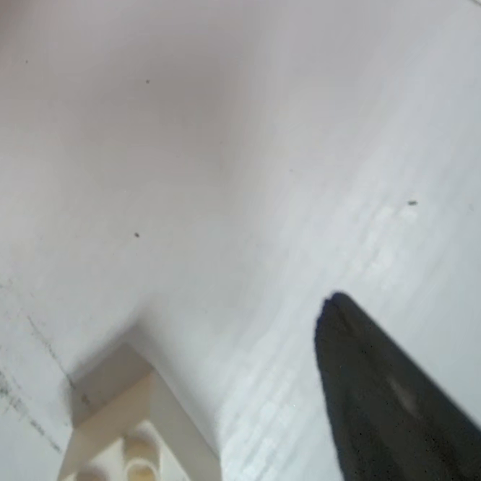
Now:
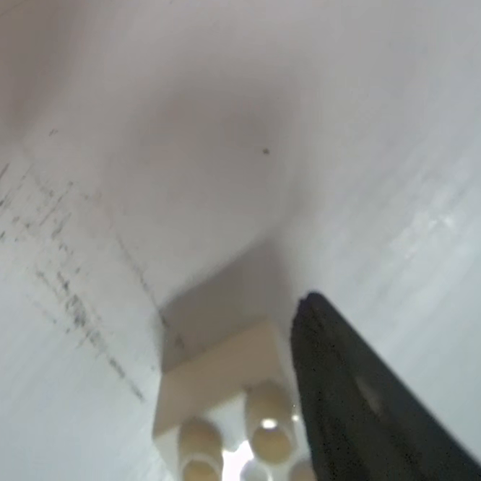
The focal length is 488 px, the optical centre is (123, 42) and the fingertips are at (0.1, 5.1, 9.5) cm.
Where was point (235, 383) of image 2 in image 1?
[117, 432]
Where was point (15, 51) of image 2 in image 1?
out of view
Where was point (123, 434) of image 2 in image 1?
[42, 479]
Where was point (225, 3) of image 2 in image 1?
[96, 119]
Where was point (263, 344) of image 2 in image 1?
[143, 396]
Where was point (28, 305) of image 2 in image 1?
out of view
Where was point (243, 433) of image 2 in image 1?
[121, 473]
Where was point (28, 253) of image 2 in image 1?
out of view
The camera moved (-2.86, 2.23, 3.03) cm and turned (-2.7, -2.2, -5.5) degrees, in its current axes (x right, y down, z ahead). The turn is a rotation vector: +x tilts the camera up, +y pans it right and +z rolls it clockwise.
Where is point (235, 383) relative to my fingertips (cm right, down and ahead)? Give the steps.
Same point in image 1: (117, 432)
Lens distortion: small
Without the rotation = (117, 432) rotated by (2.7, 2.2, 5.5) degrees = (101, 394)
Parallax in x = 101 - 235 = -134 px
Pixels from centre = 101 - 123 = -22 px
Depth = (focal length * move right - pixels from centre * move ahead) / parallax = (488 * (-2.86) - (-22) * 3.03) / (-134) = (-1395.68 - (-66.66)) / (-134) = -1329.02 / (-134) = 9.9 cm
Right of the camera ~ 2.3 cm
Down from the camera ~ 6.5 cm
Offset = (right, down, depth) - fingertips = (2.3, 6.5, 9.9) - (0.1, 5.1, 9.5) = (2.2, 1.4, 0.4) cm
Between the fingers? maybe
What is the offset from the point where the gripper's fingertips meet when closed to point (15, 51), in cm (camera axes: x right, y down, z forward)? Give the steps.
Same point in image 1: out of view, so can't triangulate
Estimated depth ~ 12.6 cm
Right of the camera = (x - centre x) * depth / focal length = (15 - 123) * 12.6 / 488 = -2.8 cm
Down from the camera = (y - centre y) * depth / focal length = (51 - 42) * 12.6 / 488 = 0.2 cm
Offset = (right, down, depth) - fingertips = (-2.8, 0.2, 12.6) - (0.1, 5.1, 9.5) = (-2.9, -4.9, 3.1) cm
Between the fingers? no
